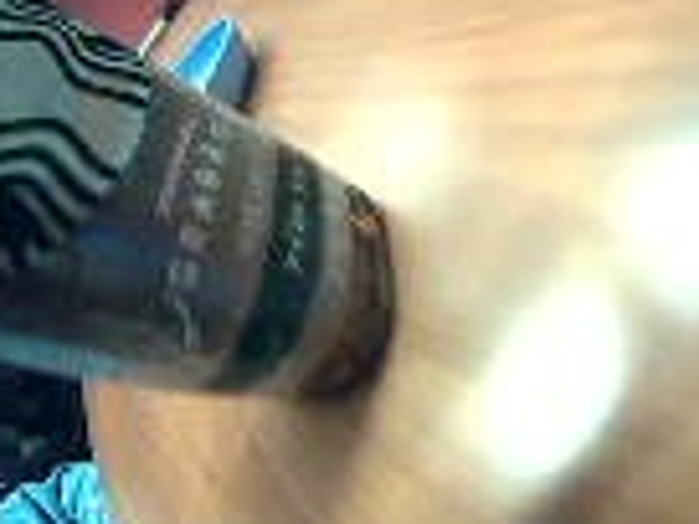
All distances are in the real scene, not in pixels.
**What distance is there between the point at [295, 300] and the point at [393, 95]?**
around 6.1 cm

**For this image, determine the depth of the point at [382, 172].**
around 9.0 cm

**From where the camera sits, does the point at [295, 300] lie nearer than the point at [326, 74]? Return a boolean.**
true

**what is distance between the point at [382, 172] and the point at [254, 506]**
around 9.2 cm

**need distance the point at [326, 74] to the point at [264, 89]**
around 5.3 cm

**Let me know the depth of the point at [393, 95].**
around 9.7 cm

**How far back from the lens is the point at [254, 506]?**
around 9.5 cm

